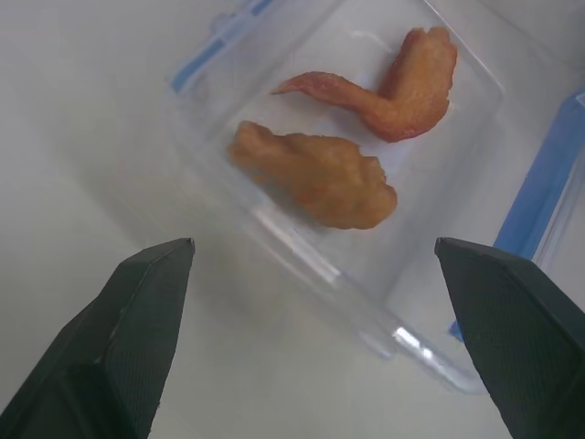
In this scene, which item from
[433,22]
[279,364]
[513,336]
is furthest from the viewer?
[433,22]

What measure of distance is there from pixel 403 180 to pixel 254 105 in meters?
0.082

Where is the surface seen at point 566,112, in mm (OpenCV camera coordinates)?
(166, -66, 216)

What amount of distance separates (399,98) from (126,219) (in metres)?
0.135

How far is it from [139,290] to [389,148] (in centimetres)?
15.1

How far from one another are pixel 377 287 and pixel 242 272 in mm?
64

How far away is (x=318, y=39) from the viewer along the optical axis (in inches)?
7.17

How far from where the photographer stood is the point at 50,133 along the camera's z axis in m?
0.138

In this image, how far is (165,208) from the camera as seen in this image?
143 millimetres

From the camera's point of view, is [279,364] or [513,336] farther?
[279,364]

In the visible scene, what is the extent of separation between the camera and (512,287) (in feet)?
0.226

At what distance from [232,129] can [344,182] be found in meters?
0.055

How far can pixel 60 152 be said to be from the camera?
0.451 ft

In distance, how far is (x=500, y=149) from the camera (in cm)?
20.2

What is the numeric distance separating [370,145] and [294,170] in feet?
0.174

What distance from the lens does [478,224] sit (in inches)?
7.50

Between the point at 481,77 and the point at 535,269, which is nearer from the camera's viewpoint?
the point at 535,269

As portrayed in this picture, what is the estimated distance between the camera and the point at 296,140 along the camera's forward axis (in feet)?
0.501

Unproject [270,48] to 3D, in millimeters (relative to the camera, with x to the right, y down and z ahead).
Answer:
(-11, -83, 172)

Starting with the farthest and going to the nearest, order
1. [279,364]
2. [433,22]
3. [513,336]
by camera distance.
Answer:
[433,22]
[279,364]
[513,336]

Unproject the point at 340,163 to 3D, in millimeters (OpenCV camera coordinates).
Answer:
(20, -24, 147)

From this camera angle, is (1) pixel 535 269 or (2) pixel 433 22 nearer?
(1) pixel 535 269

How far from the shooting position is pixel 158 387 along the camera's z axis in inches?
2.81
